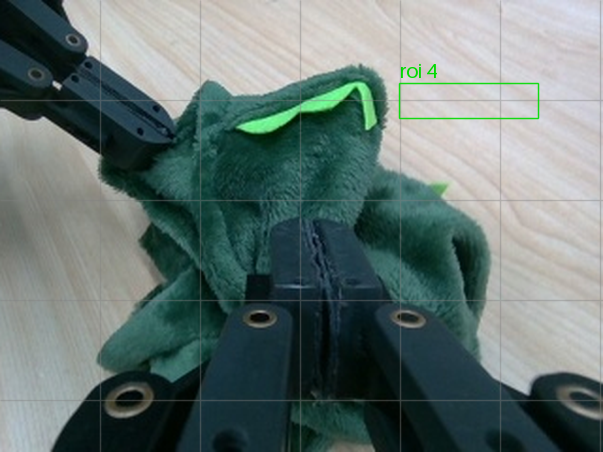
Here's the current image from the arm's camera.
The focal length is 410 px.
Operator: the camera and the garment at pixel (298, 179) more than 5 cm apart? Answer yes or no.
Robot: Yes.
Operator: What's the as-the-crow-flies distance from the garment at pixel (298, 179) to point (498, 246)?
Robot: They're about 12.4 cm apart.
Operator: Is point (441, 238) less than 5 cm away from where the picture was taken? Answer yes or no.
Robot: No.
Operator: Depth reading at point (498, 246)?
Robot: I'd estimate 20.1 cm.
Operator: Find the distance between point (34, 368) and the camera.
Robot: 17.4 cm.
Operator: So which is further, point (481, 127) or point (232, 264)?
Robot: Point (481, 127) is deeper.
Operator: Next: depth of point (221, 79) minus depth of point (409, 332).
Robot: Around 23.1 cm deeper.
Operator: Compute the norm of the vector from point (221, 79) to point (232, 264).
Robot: Roughly 22.4 cm.
